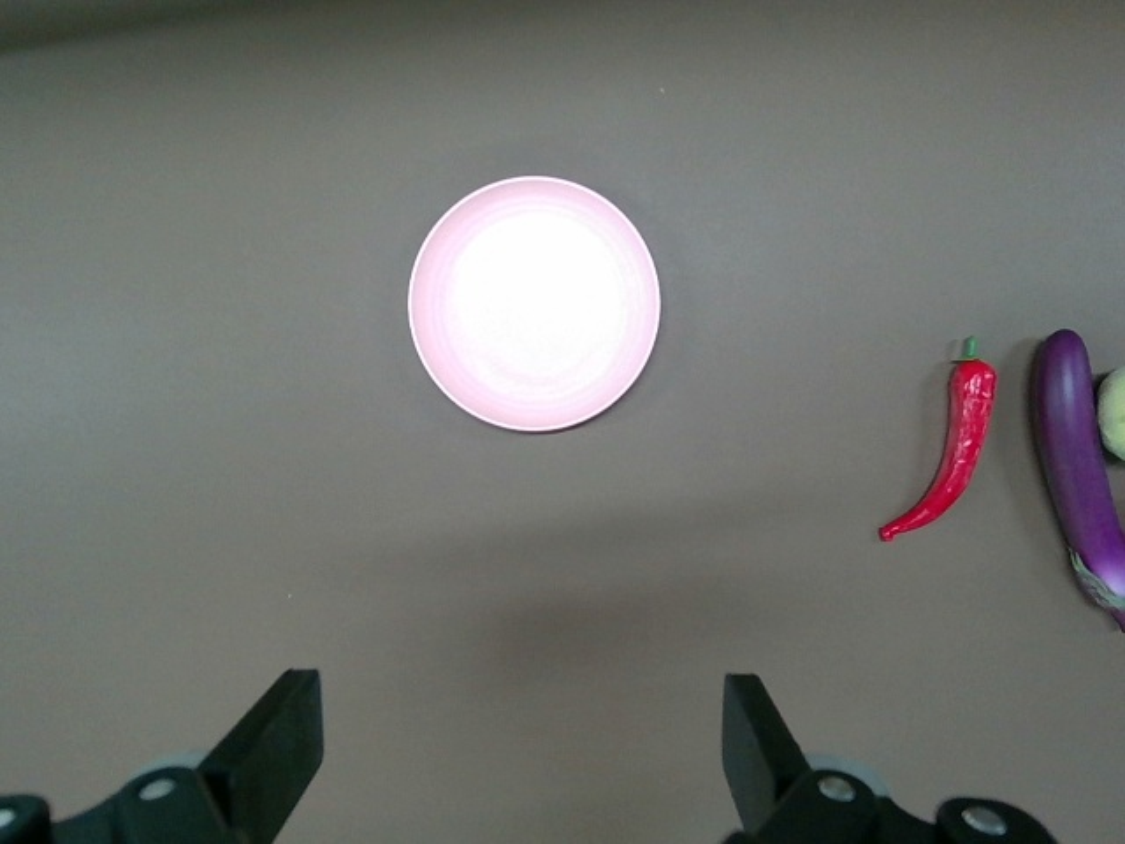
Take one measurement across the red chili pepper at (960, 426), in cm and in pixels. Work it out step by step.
Physical size ≈ 14.0 cm
Edges: (914, 527), (989, 364)
Size in the image = √((989 - 914)² + (527 - 364)²) = 179 px
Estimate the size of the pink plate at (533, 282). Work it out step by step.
Physical size ≈ 19.8 cm
Edges: (535, 176), (535, 429)
Size in the image = 429 - 176 = 253 px
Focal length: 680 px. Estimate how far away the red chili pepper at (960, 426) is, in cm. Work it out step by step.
Depth = focal length × physical size / size in the image = 680 × 14.0 / 179 = 53.2 cm
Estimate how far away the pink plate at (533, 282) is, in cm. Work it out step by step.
Depth = focal length × physical size / size in the image = 680 × 19.8 / 253 = 53.2 cm
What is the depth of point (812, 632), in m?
0.566
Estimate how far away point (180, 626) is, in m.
0.583
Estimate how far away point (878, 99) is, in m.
0.537
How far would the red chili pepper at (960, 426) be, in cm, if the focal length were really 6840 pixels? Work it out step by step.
Depth = focal length × physical size / size in the image = 6840 × 14.0 / 179 = 535.0 cm
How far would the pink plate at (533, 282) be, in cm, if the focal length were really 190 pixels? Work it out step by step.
Depth = focal length × physical size / size in the image = 190 × 19.8 / 253 = 14.9 cm
